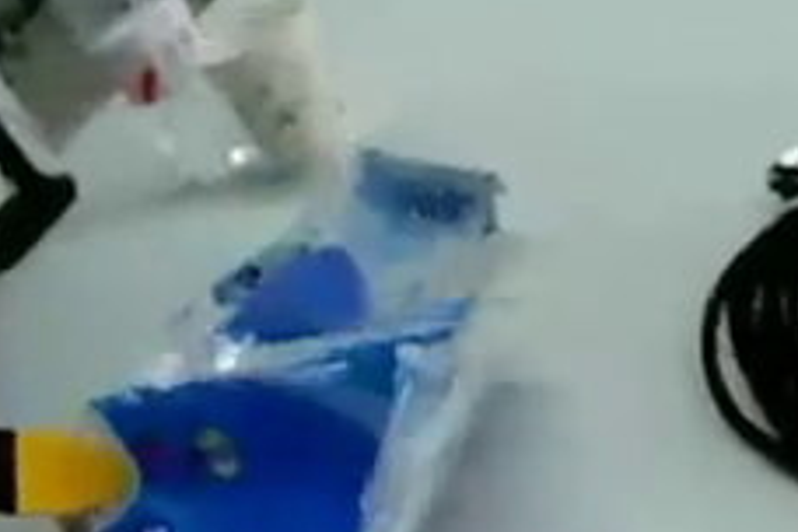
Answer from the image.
<question>What gripper opening do I need for the paper cup located at (264, 64)?
a. 0.049m
b. 0.104m
c. 0.011m
d. 0.023m</question>
<answer>a. 0.049m</answer>
<question>the depth at the paper cup located at (264, 64)?
a. 1.153m
b. 0.639m
c. 0.354m</question>
<answer>c. 0.354m</answer>
